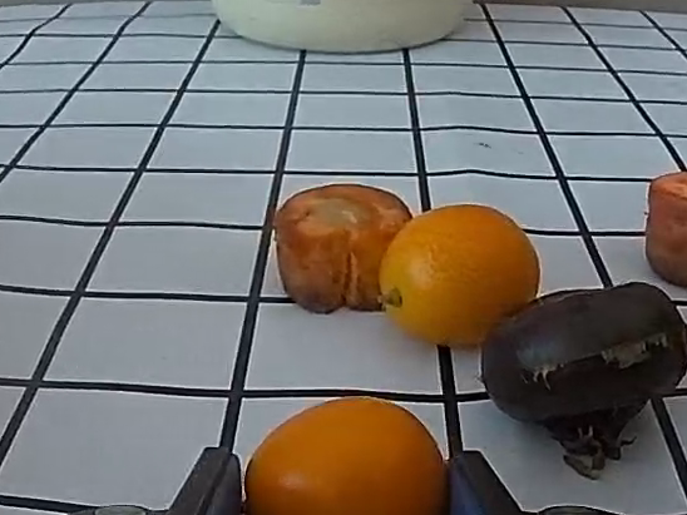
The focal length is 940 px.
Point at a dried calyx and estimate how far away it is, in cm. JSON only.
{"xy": [584, 350], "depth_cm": 17.3}
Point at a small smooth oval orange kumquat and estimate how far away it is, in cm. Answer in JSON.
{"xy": [346, 484], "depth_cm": 13.6}
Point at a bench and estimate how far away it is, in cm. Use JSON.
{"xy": [120, 187], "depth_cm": 29.7}
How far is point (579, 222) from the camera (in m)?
0.279
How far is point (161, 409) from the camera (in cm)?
19.9
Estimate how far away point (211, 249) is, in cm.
26.1
